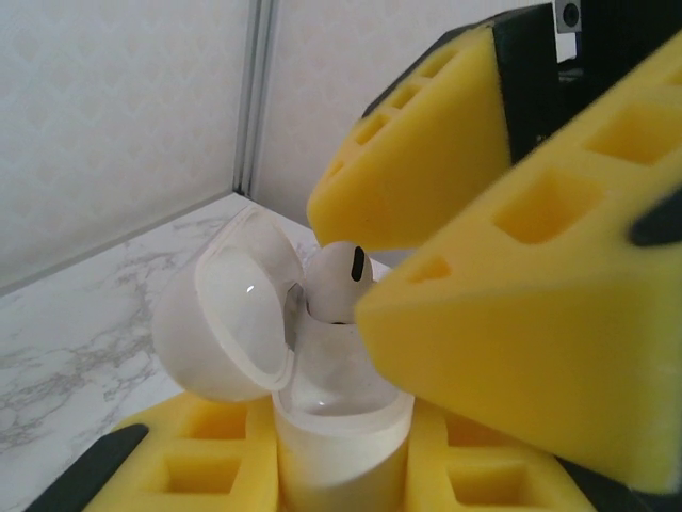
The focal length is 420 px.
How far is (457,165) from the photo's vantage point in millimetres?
107

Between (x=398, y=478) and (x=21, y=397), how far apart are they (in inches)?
18.15

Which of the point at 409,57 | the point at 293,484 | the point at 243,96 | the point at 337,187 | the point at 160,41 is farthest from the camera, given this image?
the point at 243,96

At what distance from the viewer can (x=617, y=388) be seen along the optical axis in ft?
0.139

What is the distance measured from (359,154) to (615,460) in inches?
3.07

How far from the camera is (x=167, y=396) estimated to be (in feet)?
1.402

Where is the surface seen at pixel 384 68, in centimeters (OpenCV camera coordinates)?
(7.3, -29.6, 66.1)

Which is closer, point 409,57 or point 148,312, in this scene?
point 148,312

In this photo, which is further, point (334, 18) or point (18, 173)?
point (334, 18)

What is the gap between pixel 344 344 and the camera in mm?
72

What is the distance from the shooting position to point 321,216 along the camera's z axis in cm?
10.5

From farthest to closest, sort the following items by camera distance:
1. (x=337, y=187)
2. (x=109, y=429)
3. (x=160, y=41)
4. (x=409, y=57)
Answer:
(x=409, y=57)
(x=160, y=41)
(x=109, y=429)
(x=337, y=187)

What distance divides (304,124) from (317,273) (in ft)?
2.366

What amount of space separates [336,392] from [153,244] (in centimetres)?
63.0

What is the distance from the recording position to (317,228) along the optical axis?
106mm

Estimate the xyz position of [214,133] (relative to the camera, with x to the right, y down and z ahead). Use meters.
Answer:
(-0.220, -0.217, 0.743)

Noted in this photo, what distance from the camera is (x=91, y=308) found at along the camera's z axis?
0.498m

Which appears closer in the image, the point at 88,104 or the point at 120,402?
the point at 120,402

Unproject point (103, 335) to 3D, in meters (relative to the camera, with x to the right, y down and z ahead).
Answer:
(-0.266, 0.091, 0.471)

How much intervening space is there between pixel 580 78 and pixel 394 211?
0.059m

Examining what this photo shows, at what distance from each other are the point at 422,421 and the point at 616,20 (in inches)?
3.74

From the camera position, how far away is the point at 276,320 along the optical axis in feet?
0.237

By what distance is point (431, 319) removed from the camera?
0.050m
